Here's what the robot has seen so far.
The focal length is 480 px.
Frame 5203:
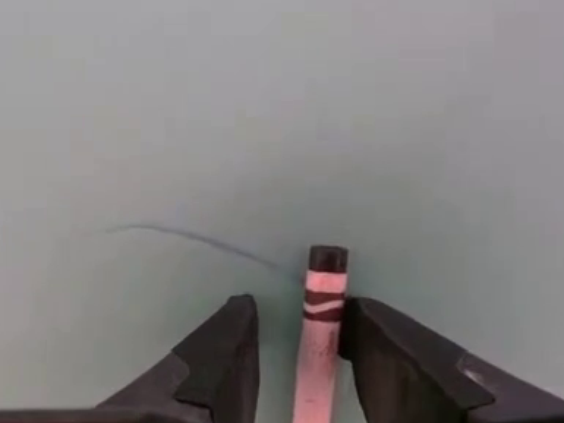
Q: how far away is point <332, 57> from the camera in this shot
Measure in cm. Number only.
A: 10.5
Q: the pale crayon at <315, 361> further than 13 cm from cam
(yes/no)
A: no
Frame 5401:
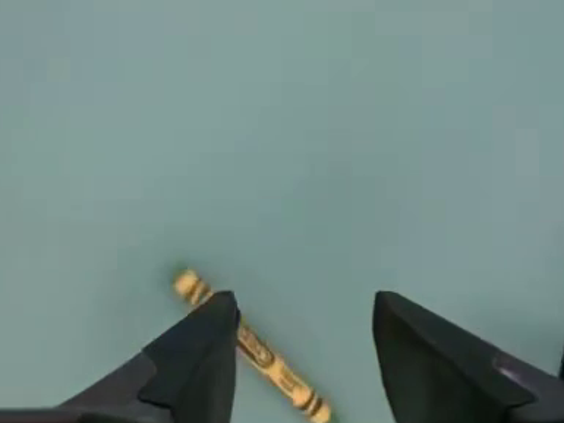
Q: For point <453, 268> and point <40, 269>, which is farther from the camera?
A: point <453, 268>
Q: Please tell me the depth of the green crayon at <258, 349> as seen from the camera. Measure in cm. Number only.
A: 18.6
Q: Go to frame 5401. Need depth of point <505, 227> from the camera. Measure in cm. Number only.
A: 21.9
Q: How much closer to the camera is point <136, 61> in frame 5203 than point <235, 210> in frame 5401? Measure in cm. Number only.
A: 8.9
